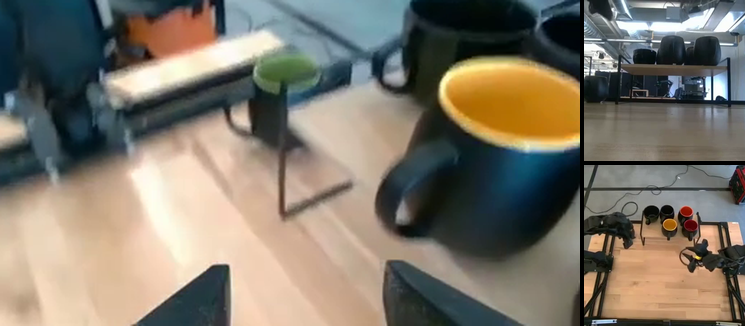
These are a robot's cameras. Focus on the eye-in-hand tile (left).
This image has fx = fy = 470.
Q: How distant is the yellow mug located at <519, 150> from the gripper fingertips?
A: About 188 mm
